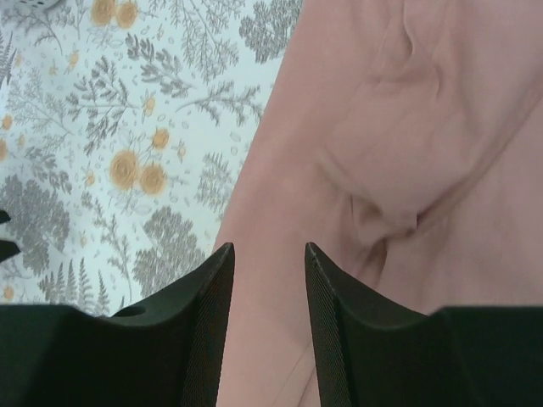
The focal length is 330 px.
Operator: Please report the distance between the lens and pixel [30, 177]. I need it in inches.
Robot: roughly 15.9 inches
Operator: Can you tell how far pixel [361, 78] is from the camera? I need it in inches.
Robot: roughly 9.0 inches
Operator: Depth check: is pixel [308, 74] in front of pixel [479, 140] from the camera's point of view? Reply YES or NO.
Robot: NO
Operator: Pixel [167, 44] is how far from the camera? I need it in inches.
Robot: roughly 12.3 inches
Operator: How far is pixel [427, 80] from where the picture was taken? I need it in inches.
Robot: roughly 8.3 inches
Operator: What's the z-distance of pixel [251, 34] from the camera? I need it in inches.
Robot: roughly 10.7 inches
